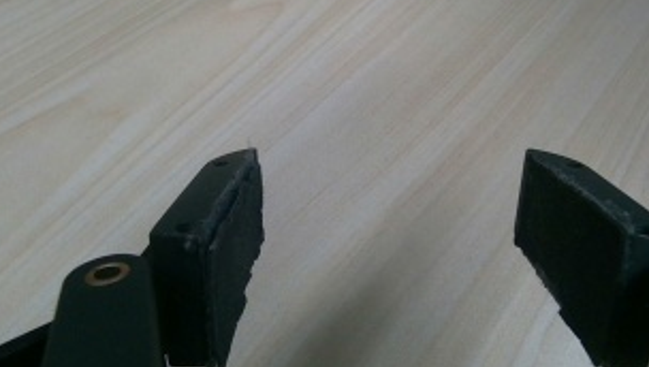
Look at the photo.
[request] Please compare the point at column 248, row 80 and the point at column 28, row 323 and say which is nearer to the camera.
[reply] The point at column 28, row 323 is closer.
[request] The point at column 274, row 225 is how far from the camera?
[reply] 15.7 cm or so.
[request] What's the range from the camera to the point at column 173, row 52?
[reply] 18.6 cm, roughly.
[request] What depth does the camera see the point at column 182, row 41 at?
[reply] Its depth is about 18.9 cm.
[request] What depth would a depth sensor at the camera report for the point at column 306, row 90?
[reply] Estimated at 18.0 cm.
[request] Please tell me the depth of the point at column 430, row 39 as seen from the camera.
[reply] The camera is 19.3 cm from the point at column 430, row 39.
